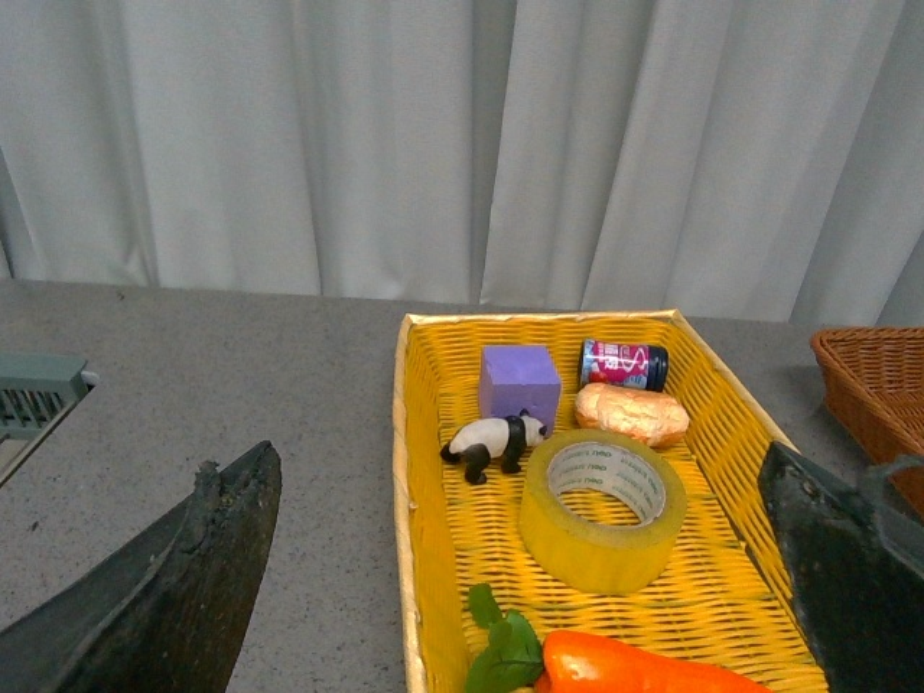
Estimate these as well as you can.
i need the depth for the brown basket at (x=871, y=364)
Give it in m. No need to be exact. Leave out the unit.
0.59
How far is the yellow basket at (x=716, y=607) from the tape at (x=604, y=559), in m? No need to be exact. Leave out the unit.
0.09
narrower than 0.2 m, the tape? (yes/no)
yes
